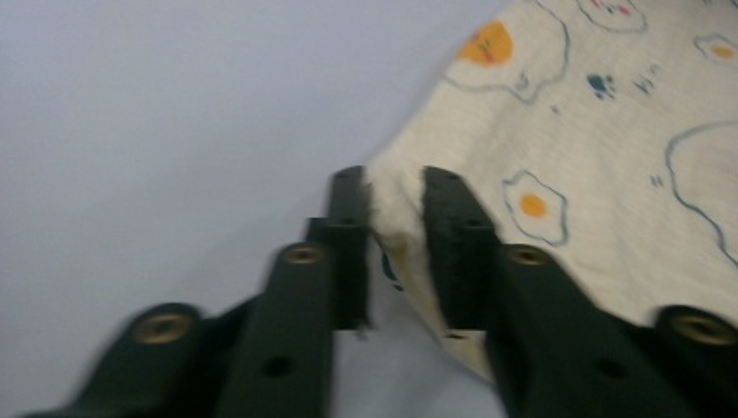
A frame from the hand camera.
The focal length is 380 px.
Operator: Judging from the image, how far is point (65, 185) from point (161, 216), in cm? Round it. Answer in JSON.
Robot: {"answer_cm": 4}
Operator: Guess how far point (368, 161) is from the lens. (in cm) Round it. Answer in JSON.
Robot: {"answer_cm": 15}
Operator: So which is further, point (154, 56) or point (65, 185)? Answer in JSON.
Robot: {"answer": "point (154, 56)"}
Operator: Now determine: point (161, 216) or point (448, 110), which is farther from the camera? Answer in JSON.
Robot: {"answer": "point (448, 110)"}
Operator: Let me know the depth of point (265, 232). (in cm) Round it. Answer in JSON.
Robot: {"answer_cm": 13}
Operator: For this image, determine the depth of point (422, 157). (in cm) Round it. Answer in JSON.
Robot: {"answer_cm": 14}
